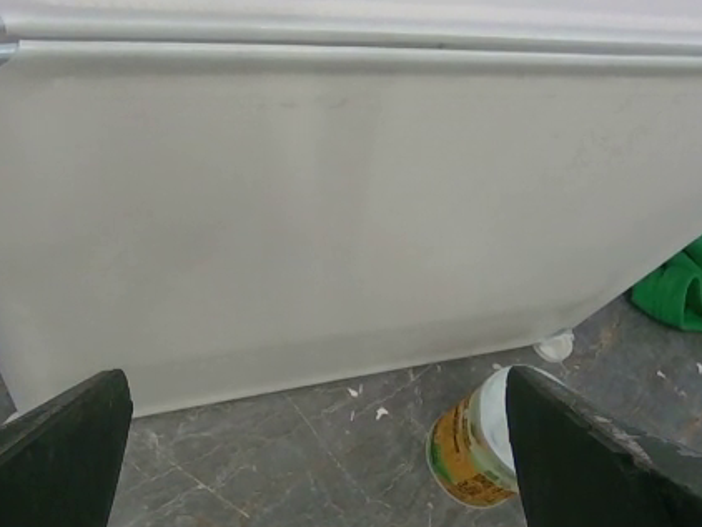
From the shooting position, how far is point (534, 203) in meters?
0.306

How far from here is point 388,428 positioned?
0.462m

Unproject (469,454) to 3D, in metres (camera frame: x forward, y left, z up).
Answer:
(0.409, -0.075, -0.122)

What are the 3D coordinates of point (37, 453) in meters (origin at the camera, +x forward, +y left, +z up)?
(0.097, 0.049, -0.029)

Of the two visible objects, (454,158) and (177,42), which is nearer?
(177,42)

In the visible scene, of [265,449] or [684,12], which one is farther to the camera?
[265,449]

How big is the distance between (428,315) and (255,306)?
0.415ft

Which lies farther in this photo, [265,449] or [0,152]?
[265,449]

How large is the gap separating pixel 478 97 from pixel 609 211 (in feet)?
0.493

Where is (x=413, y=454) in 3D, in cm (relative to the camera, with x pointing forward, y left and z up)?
(45.8, -4.4, -13.6)

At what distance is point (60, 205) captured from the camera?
0.202 meters

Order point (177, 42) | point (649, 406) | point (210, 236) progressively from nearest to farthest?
point (177, 42)
point (210, 236)
point (649, 406)

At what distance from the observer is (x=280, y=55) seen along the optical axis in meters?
0.180

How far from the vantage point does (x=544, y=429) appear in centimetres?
12.2

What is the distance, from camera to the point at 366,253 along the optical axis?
0.300m

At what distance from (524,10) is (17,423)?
0.652ft

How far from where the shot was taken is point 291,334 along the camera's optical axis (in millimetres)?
360

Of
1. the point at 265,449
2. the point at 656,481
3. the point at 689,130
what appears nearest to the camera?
the point at 656,481

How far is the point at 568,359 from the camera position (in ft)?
1.788

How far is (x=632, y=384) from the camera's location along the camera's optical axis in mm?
553

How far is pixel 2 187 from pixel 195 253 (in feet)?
0.265

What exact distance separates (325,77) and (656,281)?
48.6 centimetres

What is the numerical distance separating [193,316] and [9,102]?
155mm
